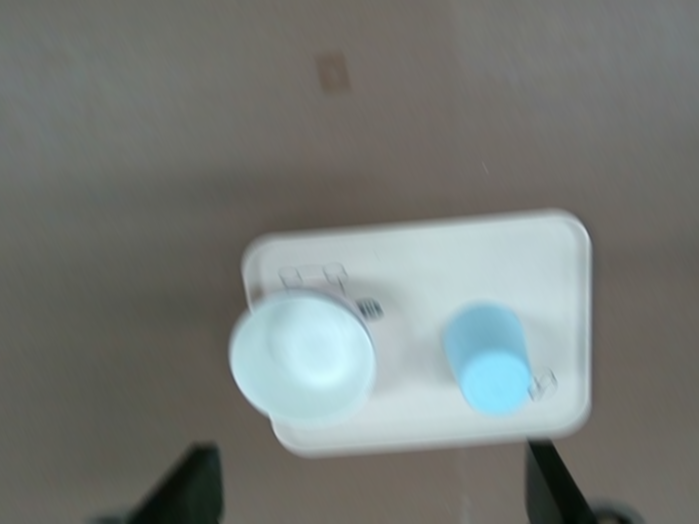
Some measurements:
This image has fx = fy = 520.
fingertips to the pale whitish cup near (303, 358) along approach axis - 30.1 centimetres
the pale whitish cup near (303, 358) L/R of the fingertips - left
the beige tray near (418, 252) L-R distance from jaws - 1.8 centimetres to the right
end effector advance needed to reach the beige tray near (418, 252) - 29.8 centimetres
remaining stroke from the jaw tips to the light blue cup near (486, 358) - 23.0 centimetres
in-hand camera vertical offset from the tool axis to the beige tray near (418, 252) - 4.1 centimetres up
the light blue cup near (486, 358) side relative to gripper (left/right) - right
